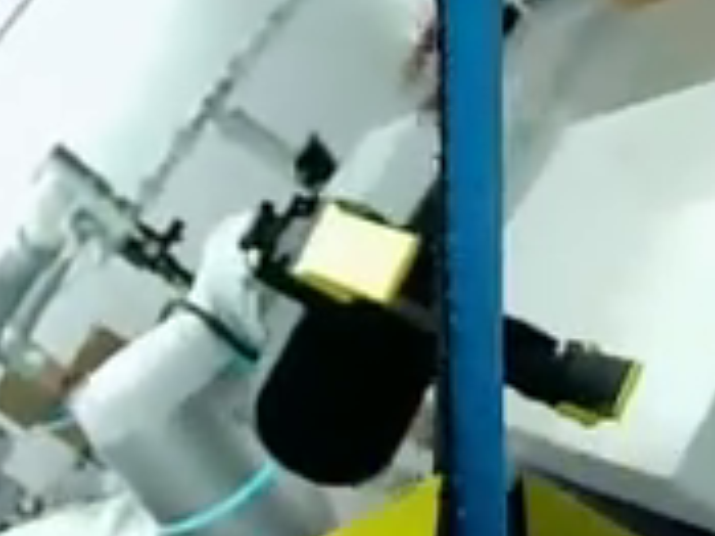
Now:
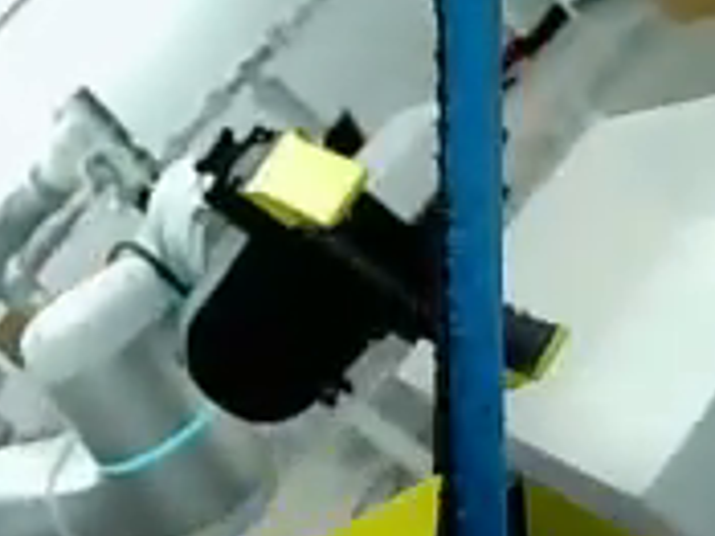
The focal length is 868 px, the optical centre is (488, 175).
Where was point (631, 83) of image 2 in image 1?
[590, 75]
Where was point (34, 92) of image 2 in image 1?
[4, 154]
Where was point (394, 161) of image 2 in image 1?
[375, 181]
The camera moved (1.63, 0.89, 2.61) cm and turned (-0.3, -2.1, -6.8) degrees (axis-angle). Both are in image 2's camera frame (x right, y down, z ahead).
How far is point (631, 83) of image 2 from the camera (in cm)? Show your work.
Same point in image 1: (590, 75)
Lens distortion: small
Without the rotation = (590, 75) rotated by (0.3, 2.1, 6.8) degrees = (634, 85)
Parallax in x = 634 - 631 = 3 px, too small to triangulate
Depth by eye ~ 376.6 cm
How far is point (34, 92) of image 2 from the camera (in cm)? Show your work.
Same point in image 1: (4, 154)
Lens distortion: too large to triangulate
Depth by eye ~ 430.9 cm
